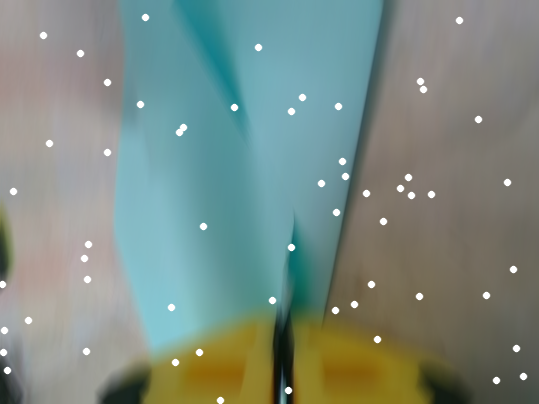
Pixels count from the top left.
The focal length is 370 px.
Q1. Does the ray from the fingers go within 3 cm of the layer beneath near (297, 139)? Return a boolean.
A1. False

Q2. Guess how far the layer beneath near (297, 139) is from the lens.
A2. 8.1 cm

